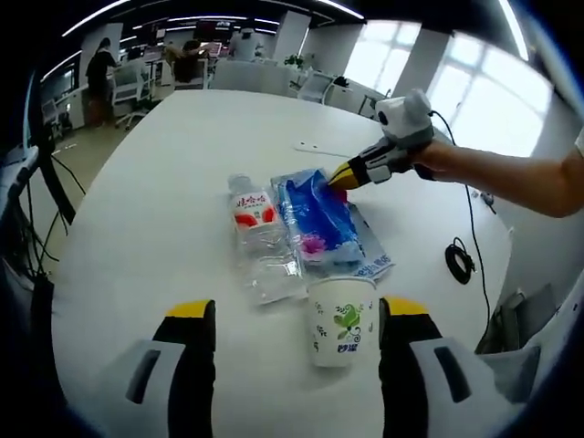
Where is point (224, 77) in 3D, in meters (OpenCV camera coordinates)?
(-0.389, -0.739, 0.764)

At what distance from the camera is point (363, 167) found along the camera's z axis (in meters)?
0.270

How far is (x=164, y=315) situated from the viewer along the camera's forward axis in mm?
141

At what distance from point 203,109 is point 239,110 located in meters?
0.121

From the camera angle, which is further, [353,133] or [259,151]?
[353,133]

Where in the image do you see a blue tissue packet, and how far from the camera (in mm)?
(319, 224), 240 mm

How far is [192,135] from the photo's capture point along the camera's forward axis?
37.5cm

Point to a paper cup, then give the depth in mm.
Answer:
[339, 319], 141 mm

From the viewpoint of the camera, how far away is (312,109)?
0.774 metres

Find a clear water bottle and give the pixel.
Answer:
[255, 238]

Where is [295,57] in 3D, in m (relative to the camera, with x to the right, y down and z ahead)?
(-0.043, -2.774, 2.513)

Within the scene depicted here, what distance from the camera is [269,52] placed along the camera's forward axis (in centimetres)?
394.6

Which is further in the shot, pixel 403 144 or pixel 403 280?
pixel 403 280

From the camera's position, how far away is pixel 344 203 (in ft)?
0.930

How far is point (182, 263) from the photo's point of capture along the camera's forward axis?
0.612 ft

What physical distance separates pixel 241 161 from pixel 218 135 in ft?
0.414

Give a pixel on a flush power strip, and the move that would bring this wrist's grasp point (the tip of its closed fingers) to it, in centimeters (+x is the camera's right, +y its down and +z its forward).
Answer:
(319, 150), offset (6.0, -22.2, 34.9)

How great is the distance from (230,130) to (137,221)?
1.081 feet

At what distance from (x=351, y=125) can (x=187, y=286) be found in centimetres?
84.9

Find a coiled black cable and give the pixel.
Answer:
[454, 260]

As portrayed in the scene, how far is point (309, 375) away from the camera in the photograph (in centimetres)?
14.2

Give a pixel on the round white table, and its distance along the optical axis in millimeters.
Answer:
[163,173], 270 millimeters

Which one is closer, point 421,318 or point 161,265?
point 421,318
